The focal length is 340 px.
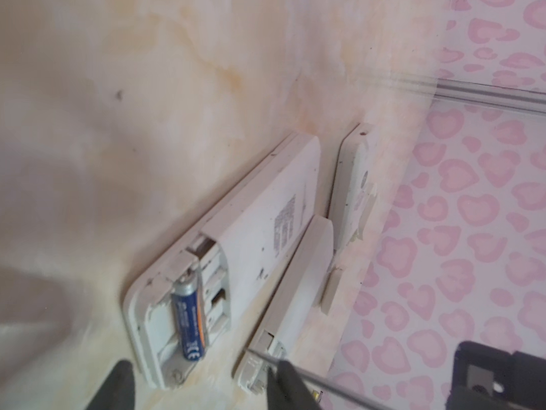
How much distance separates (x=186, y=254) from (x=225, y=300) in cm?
3.5

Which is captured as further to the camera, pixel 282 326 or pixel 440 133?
pixel 440 133

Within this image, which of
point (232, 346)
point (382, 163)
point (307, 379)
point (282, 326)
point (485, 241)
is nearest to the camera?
point (307, 379)

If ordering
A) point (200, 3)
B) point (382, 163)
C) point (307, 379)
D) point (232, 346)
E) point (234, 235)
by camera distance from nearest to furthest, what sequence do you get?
point (200, 3)
point (234, 235)
point (307, 379)
point (232, 346)
point (382, 163)

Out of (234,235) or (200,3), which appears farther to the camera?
(234,235)

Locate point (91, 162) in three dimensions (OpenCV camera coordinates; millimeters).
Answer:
(-45, -10, 76)

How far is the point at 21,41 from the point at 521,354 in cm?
21.4

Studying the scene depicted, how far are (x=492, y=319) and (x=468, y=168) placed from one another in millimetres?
299

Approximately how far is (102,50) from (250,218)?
8.1cm

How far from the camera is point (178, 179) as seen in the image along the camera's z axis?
11.0 centimetres

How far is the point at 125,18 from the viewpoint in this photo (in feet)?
0.238

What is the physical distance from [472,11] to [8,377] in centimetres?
78.0

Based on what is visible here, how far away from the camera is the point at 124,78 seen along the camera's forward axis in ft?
0.254

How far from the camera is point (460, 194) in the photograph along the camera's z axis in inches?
33.98

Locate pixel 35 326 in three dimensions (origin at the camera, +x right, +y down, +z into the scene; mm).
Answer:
(-60, 29, 77)

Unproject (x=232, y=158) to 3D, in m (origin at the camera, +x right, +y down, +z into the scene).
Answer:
(-0.018, -0.018, 0.138)

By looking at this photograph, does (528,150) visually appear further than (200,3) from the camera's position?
Yes

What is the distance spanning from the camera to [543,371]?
0.568ft

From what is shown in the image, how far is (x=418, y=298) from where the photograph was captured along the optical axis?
85.6 cm

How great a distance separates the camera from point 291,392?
3.26 inches

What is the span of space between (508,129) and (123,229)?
0.946m

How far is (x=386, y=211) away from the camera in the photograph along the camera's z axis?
2.483 feet

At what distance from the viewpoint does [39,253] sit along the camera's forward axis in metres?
0.071
